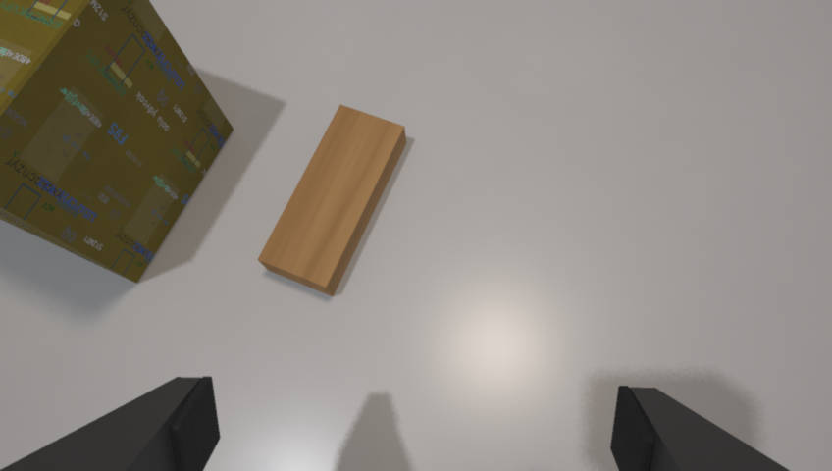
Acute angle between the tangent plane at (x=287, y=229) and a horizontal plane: 0°
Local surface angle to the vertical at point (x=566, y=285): 90°
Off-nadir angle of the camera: 21°
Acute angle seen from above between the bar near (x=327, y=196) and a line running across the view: 67°
